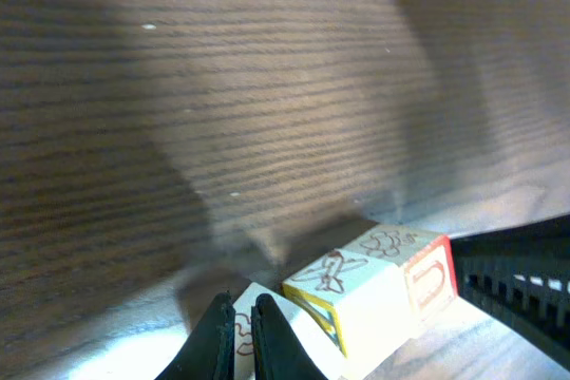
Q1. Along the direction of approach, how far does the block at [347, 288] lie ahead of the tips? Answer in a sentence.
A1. Looking down the gripper's axis, the fingertips are behind the block at [347, 288] by 15 mm.

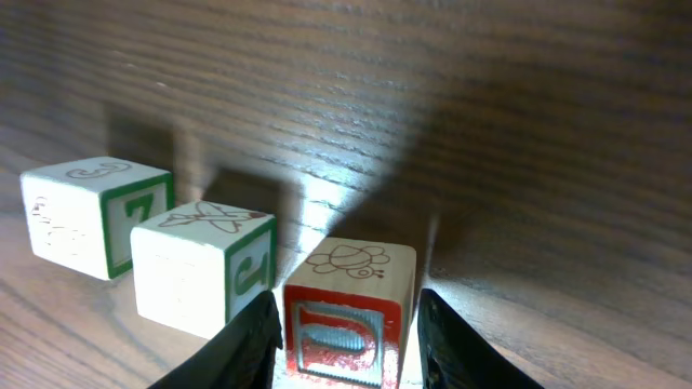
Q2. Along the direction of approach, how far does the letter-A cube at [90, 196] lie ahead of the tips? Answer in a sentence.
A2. Looking down the gripper's axis, the fingertips are behind the letter-A cube at [90, 196] by 19 mm.

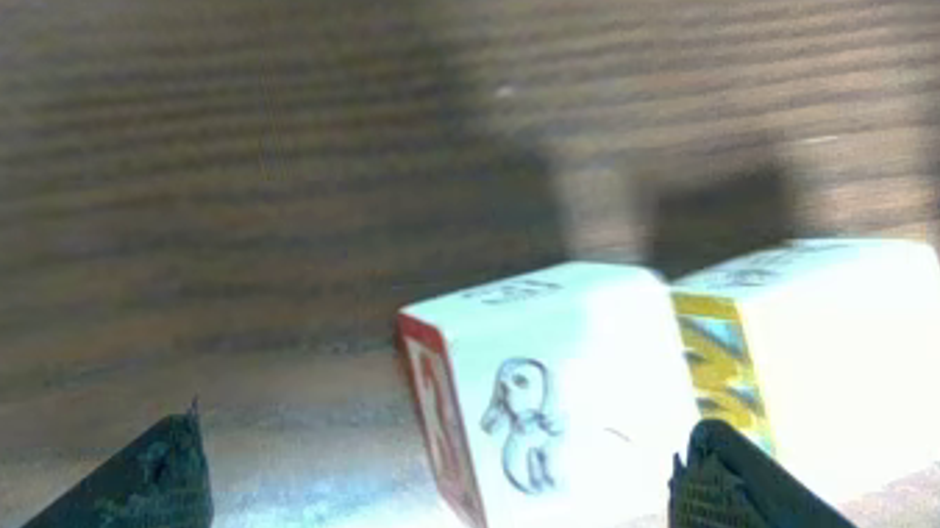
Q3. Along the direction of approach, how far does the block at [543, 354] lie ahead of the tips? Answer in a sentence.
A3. Looking down the gripper's axis, the fingertips are behind the block at [543, 354] by 21 mm.

